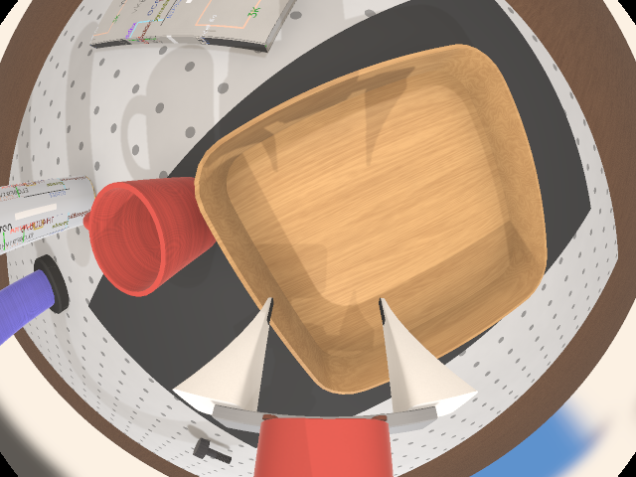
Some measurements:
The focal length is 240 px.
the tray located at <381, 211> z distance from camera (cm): 17.3
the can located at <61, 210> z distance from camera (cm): 12.1
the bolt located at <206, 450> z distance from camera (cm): 24.3
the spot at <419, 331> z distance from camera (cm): 19.2
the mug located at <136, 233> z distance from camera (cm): 14.3
